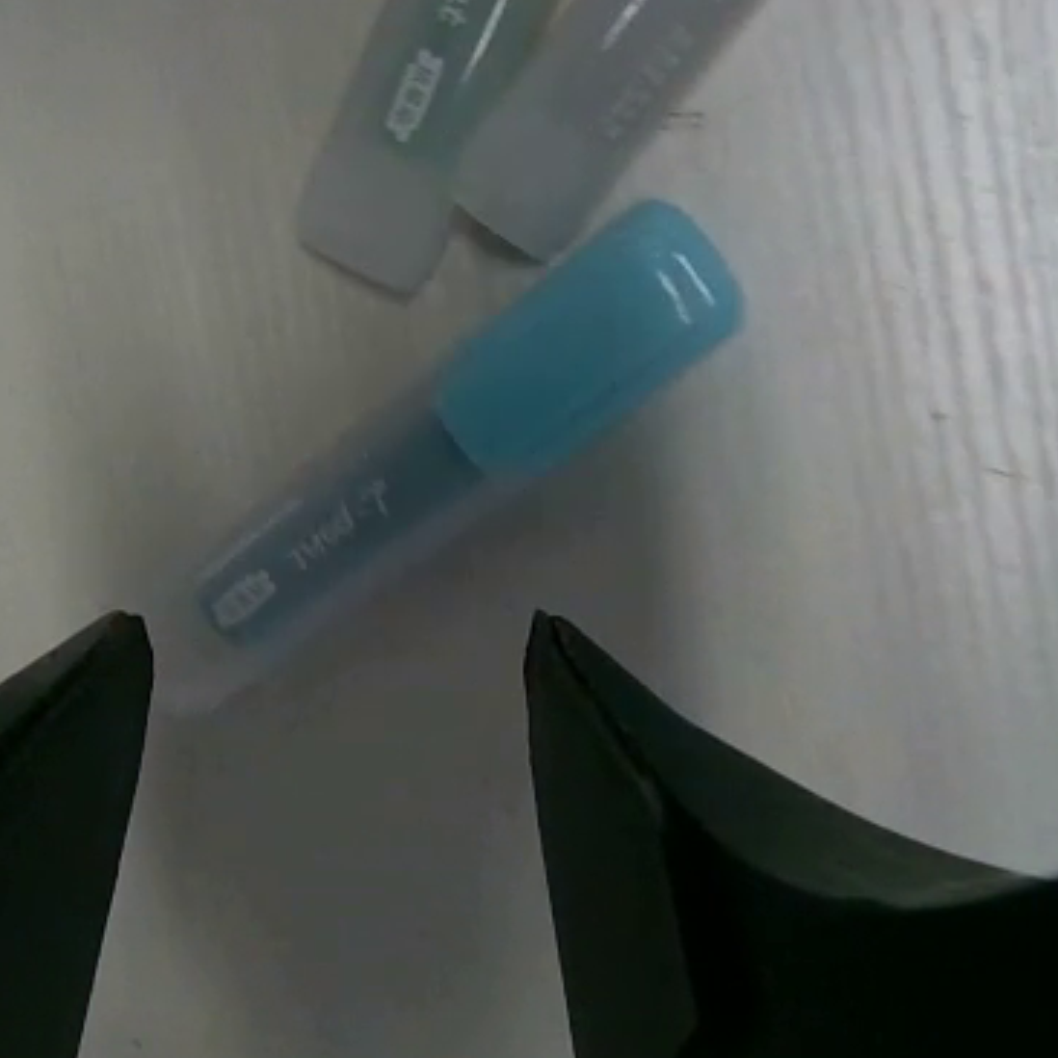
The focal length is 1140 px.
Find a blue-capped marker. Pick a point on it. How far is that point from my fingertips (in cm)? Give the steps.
Where the fingertips would meet: pixel (337, 643), depth ≈ 14.9 cm
Blue-capped marker: pixel (646, 299), depth ≈ 15.8 cm
Forward = object depth − fingertip depth = 15.8 − 14.9 = 0.9 cm
Right of the fingertips ≈ 4.3 cm
Down from the fingertips ≈ -4.7 cm
Straight-line distance = √(forward² + right² + down²) = √(0.9² + 4.3² + (-4.7)²) = 6.4 cm
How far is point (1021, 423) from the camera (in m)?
0.161
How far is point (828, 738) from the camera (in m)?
0.177
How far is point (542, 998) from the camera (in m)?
0.200
